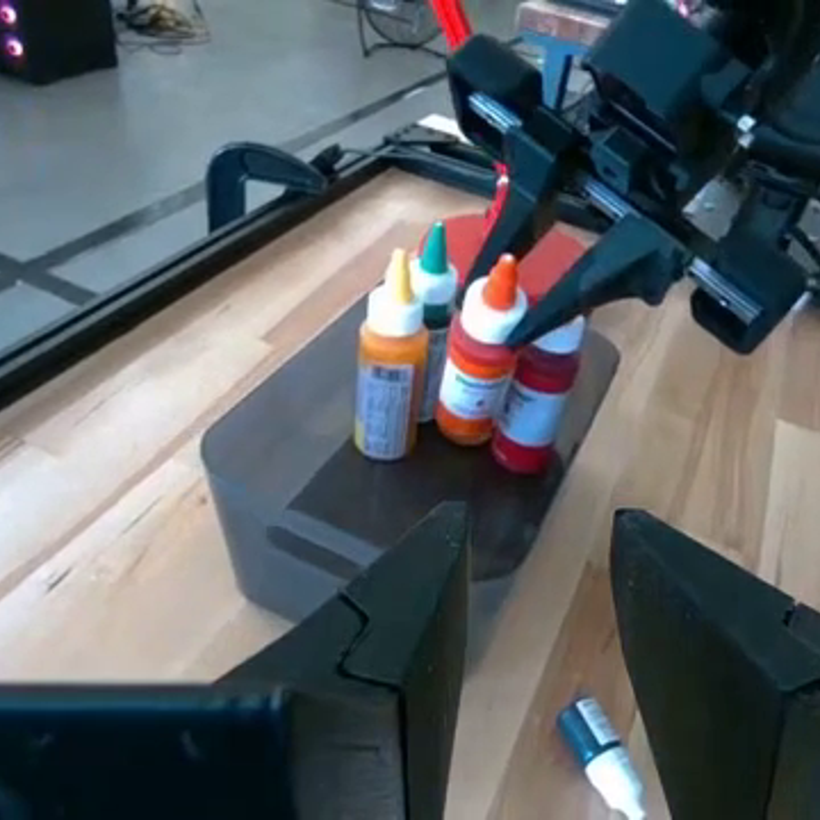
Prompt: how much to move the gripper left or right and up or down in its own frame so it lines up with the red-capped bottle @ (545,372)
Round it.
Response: Move the gripper 2 centimeters right and 5 centimeters down.

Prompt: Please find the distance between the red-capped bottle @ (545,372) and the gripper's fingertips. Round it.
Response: 25 centimeters, roughly.

